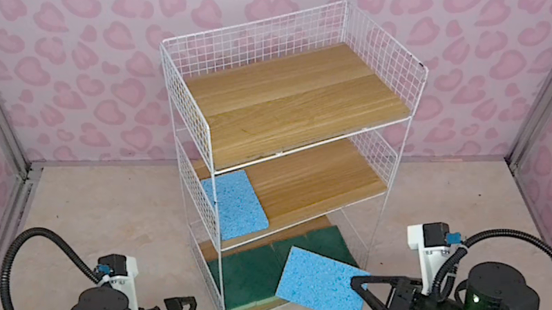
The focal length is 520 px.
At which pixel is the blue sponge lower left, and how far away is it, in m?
(240, 209), 0.804 m
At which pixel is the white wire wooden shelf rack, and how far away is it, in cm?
(282, 125), 70.0 cm
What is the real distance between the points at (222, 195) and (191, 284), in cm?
27.2
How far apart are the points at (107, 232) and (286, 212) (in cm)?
46.7
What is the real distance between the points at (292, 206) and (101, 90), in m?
0.542
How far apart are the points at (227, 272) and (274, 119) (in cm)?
38.8
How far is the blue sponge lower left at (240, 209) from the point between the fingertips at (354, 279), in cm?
20.4
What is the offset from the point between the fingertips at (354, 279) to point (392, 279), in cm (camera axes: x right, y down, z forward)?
3.9, -0.8, -5.2
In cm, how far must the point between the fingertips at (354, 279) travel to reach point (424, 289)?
10.9
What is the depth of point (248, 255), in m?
1.031
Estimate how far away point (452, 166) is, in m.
1.228
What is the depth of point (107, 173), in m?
1.227
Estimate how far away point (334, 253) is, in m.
1.014
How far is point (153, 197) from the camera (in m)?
1.176
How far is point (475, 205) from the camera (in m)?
1.145
